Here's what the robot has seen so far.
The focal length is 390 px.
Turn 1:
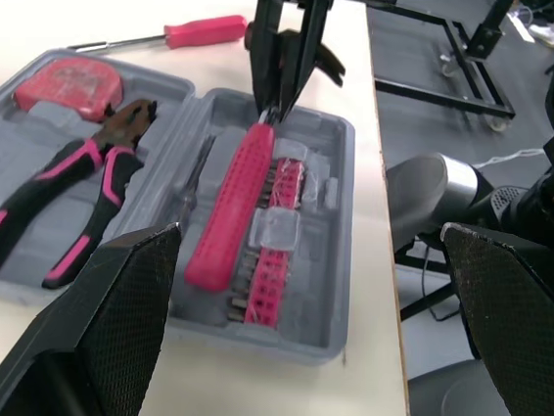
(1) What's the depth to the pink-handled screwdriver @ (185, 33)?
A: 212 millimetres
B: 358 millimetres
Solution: B: 358 millimetres
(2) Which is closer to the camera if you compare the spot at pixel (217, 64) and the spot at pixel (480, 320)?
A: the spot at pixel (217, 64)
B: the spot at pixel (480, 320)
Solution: B: the spot at pixel (480, 320)
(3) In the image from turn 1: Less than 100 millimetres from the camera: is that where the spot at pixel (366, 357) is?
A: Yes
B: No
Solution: B: No
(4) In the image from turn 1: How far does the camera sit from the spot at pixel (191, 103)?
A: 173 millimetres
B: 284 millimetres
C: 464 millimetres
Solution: B: 284 millimetres
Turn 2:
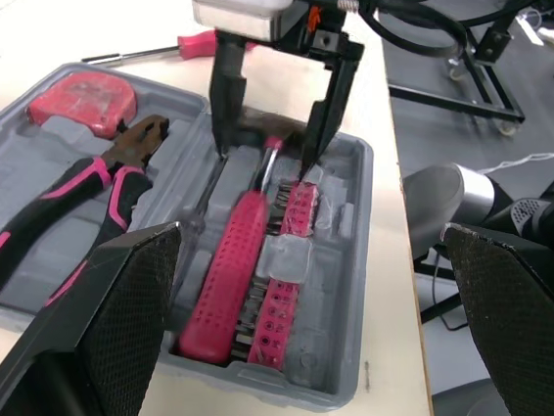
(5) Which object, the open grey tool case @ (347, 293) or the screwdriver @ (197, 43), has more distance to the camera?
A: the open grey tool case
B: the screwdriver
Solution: B: the screwdriver
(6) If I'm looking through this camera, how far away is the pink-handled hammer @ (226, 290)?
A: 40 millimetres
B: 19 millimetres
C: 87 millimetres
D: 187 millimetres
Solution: D: 187 millimetres
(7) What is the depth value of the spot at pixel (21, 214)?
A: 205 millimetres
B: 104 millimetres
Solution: A: 205 millimetres
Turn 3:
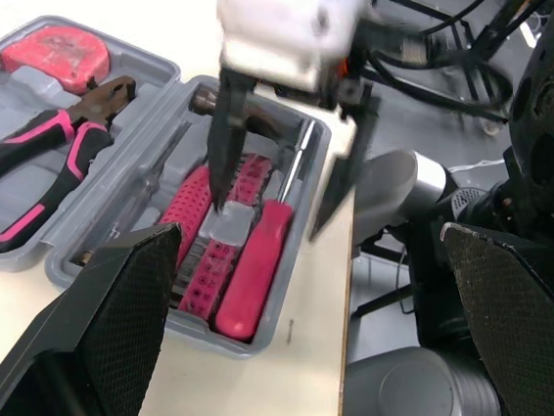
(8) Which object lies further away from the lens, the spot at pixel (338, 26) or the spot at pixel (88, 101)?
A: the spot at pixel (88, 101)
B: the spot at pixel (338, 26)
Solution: A: the spot at pixel (88, 101)
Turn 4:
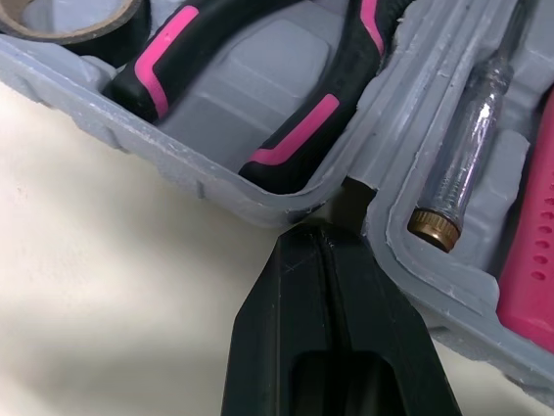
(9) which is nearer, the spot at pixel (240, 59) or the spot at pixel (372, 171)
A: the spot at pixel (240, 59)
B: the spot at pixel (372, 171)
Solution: B: the spot at pixel (372, 171)
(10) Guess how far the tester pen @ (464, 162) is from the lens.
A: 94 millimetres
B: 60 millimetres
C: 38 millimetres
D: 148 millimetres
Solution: A: 94 millimetres
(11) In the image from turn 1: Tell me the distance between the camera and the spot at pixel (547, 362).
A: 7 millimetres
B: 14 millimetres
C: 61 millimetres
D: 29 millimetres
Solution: C: 61 millimetres
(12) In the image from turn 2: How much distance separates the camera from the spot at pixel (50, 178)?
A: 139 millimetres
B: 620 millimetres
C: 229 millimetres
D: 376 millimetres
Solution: C: 229 millimetres
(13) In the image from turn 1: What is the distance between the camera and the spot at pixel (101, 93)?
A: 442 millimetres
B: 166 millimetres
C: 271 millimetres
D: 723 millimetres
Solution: C: 271 millimetres
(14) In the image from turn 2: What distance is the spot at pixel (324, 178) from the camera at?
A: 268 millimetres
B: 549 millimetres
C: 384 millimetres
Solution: A: 268 millimetres
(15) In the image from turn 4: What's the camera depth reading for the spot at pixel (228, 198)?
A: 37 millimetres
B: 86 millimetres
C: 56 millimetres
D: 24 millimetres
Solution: B: 86 millimetres
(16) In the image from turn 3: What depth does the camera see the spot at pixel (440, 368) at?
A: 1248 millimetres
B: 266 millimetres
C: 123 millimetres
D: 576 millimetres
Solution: B: 266 millimetres
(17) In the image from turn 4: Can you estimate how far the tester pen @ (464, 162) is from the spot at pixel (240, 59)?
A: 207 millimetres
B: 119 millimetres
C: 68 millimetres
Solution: C: 68 millimetres
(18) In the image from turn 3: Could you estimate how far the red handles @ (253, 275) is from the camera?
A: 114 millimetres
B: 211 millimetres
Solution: B: 211 millimetres
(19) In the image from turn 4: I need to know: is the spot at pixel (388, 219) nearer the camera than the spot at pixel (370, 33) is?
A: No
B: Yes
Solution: B: Yes
